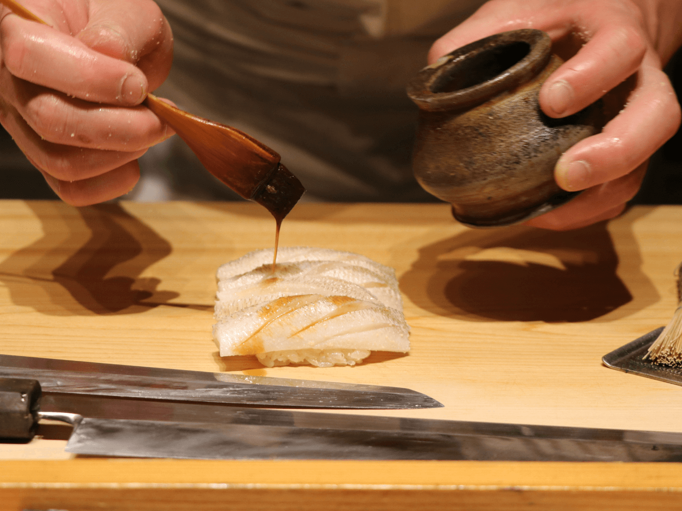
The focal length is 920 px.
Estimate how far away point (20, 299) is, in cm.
42.7
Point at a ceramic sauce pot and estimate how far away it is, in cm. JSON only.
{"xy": [493, 129], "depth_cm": 36.2}
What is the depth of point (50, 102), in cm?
36.4
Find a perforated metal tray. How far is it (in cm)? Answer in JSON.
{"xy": [679, 374], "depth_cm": 37.5}
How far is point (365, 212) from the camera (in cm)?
52.4
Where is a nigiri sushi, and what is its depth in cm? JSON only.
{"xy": [308, 308], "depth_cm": 38.3}
